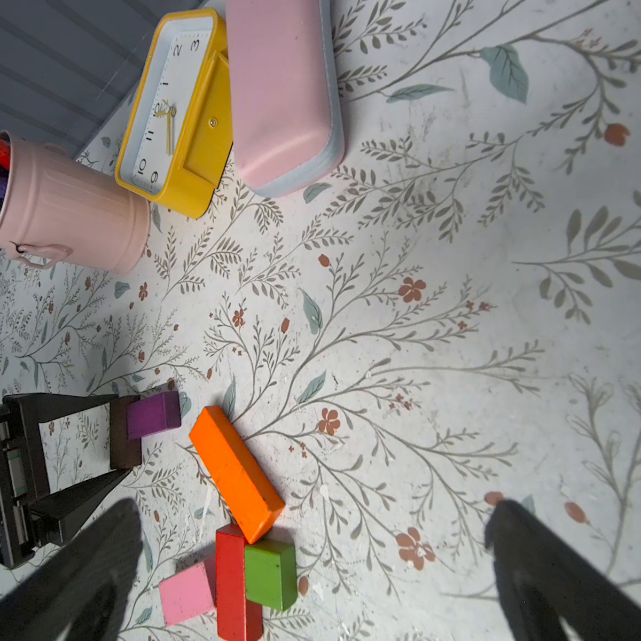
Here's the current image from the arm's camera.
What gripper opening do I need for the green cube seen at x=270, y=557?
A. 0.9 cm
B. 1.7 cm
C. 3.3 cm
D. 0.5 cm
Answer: C
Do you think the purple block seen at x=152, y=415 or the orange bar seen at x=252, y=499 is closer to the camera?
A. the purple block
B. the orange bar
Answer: B
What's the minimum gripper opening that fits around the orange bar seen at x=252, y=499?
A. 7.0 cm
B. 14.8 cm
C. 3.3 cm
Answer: C
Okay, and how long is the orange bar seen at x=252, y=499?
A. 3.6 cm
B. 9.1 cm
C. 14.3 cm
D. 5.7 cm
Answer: B
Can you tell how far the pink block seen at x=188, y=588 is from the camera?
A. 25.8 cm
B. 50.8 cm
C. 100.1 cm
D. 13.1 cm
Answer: A
